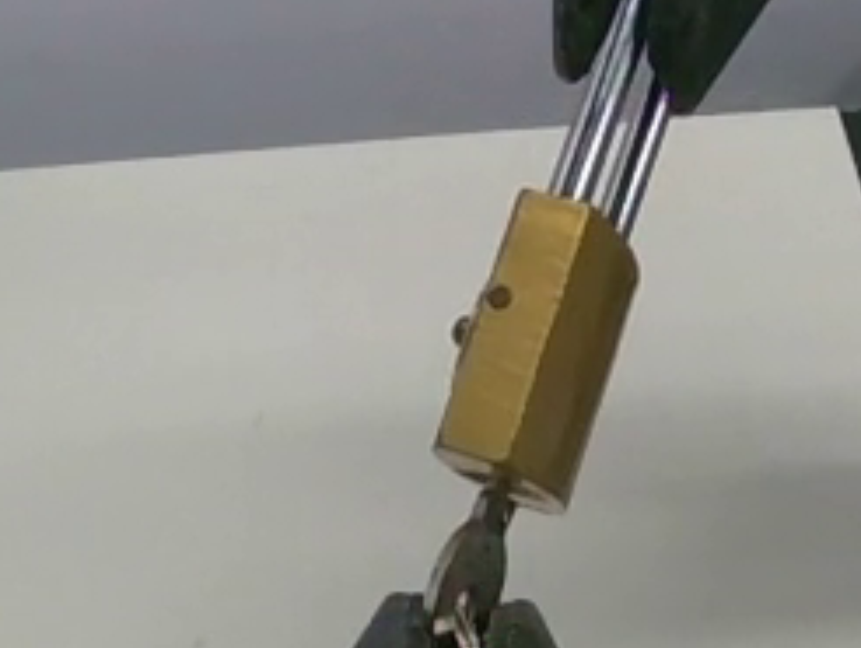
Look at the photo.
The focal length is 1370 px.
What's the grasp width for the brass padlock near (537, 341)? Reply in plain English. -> To fit around the brass padlock near (537, 341), the fingers should spread 1.6 cm.
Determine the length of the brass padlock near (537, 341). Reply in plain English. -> The maximum extent of the brass padlock near (537, 341) is roughly 2.9 cm.
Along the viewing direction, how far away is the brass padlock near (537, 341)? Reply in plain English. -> By my estimate, the brass padlock near (537, 341) is 13.3 cm from the camera.
